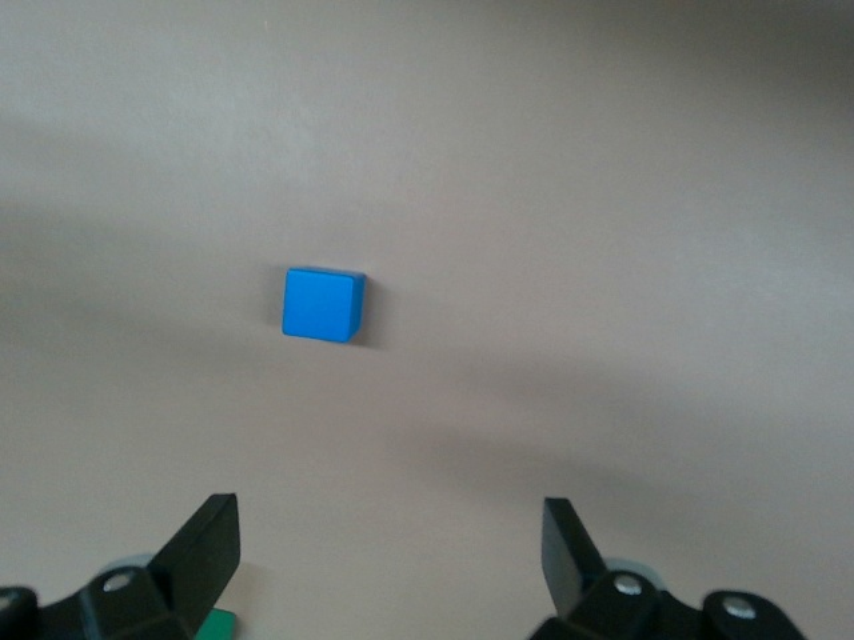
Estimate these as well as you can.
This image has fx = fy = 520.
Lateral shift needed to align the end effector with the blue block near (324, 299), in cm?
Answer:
6.3 to the left
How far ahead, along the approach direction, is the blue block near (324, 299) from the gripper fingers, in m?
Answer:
0.214
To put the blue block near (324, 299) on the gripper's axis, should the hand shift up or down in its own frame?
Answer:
up
